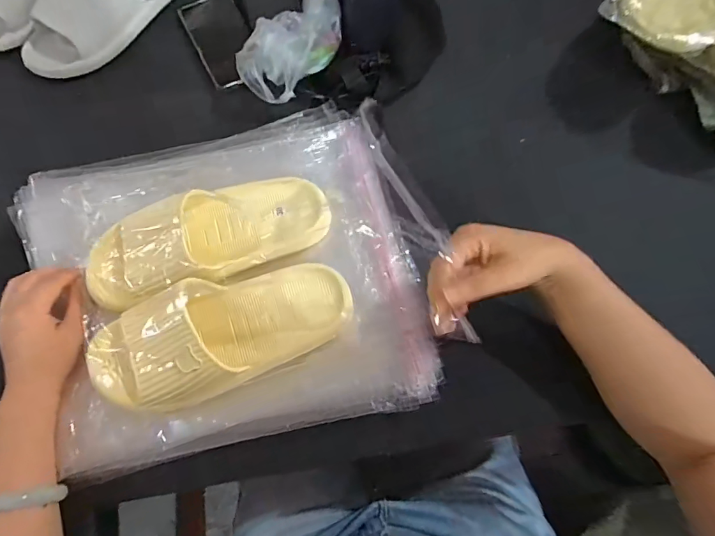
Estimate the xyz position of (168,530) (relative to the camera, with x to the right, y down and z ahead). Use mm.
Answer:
(-491, 679, 1030)

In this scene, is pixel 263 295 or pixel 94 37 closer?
pixel 263 295

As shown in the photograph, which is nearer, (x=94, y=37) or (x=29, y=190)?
(x=29, y=190)

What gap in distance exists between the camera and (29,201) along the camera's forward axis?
16.67 inches

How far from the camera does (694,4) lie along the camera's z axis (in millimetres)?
468

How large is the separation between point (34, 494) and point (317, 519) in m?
0.306

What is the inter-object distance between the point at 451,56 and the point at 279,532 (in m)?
0.631

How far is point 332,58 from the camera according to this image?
52.1cm

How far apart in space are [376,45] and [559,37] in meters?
0.218

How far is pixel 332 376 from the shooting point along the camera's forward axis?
0.385m

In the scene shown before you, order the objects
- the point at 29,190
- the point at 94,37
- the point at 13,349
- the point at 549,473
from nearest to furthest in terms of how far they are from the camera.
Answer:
the point at 13,349 < the point at 29,190 < the point at 94,37 < the point at 549,473

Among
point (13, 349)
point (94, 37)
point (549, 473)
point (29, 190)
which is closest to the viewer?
point (13, 349)

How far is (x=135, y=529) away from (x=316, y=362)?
3.369 feet

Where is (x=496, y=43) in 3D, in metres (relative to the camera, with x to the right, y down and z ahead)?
(0.170, -0.280, 0.538)

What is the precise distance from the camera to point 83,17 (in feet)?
1.677

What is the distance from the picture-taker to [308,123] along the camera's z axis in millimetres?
485

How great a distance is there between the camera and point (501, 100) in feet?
1.809

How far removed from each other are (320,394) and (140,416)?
166 millimetres

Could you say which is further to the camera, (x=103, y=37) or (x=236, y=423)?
(x=103, y=37)

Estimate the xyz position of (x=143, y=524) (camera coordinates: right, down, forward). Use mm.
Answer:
(-557, 666, 1029)

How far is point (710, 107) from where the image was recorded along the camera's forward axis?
49.5cm

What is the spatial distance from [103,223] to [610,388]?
49.9cm

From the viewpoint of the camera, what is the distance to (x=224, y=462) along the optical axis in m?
0.517
